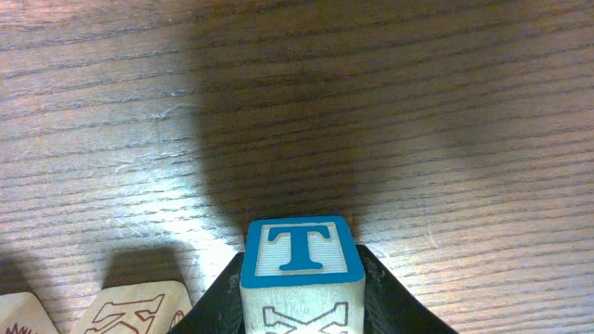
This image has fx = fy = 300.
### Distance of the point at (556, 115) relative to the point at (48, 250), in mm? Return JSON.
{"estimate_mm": 164}

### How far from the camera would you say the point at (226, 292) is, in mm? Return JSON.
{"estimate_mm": 69}

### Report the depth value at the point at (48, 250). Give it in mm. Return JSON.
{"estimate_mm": 98}

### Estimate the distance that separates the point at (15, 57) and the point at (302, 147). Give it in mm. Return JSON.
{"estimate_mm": 78}

